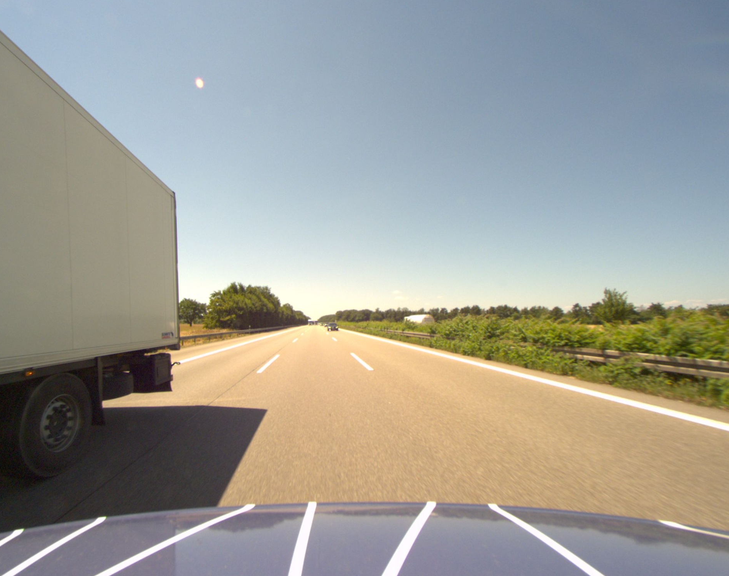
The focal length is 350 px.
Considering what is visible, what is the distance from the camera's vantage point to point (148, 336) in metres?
5.00

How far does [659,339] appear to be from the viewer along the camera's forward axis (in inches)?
343

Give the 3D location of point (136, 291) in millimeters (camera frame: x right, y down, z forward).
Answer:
(-3360, 37, 4723)

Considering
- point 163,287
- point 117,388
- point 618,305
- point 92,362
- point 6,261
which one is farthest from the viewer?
point 618,305

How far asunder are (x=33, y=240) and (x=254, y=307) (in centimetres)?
6101

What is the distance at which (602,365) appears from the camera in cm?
903

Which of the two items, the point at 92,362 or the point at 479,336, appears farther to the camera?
the point at 479,336

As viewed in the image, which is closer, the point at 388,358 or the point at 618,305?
the point at 388,358

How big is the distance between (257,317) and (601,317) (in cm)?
4896

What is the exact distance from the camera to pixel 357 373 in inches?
427

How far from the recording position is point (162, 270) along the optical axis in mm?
5749

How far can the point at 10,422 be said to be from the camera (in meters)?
2.68

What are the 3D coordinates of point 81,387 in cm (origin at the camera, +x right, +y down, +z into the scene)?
(-344, 118, 369)

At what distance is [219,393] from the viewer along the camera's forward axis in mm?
7838

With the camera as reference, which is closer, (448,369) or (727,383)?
(727,383)

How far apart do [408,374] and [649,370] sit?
17.1 feet

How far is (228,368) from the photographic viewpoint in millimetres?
12186

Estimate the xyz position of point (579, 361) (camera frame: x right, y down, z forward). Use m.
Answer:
(5.40, 1.95, 9.82)

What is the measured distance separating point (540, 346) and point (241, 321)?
157ft

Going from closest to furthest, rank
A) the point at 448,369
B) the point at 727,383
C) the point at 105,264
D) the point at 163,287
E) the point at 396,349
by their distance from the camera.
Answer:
the point at 105,264
the point at 163,287
the point at 727,383
the point at 448,369
the point at 396,349

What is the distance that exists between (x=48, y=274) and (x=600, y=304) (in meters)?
45.6

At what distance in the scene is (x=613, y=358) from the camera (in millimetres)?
8718

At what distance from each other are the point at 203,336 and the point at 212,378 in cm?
2061
